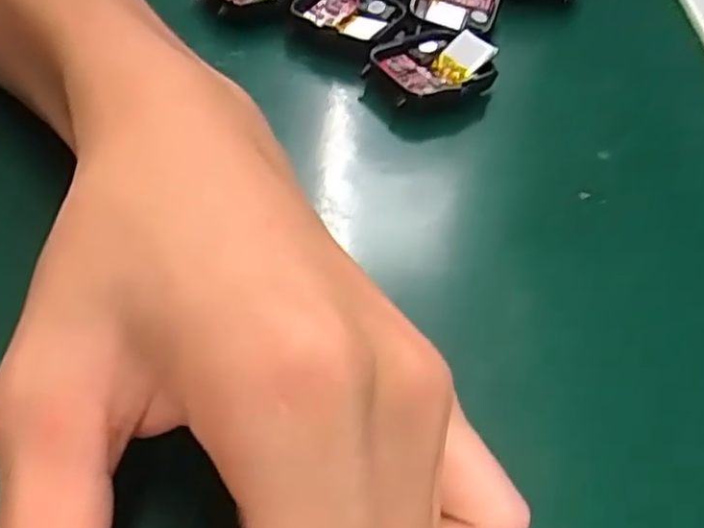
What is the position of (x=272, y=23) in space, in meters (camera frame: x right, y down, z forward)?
(-0.034, -0.100, 0.296)

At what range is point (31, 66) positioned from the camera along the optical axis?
0.646ft

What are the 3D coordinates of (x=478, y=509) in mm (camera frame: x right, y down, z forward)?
(27, 53, 146)

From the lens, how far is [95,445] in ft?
0.389

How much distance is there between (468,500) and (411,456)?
0.139 ft

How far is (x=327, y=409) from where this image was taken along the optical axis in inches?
3.89

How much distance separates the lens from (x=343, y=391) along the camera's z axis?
0.332 feet

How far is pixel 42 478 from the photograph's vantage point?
11.3cm

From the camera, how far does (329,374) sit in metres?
0.101

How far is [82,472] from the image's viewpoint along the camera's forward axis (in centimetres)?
11.6

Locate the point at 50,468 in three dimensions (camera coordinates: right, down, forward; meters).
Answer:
(-0.053, 0.036, 0.114)

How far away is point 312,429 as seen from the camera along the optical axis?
0.316ft

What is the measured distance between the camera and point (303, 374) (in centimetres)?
9.9
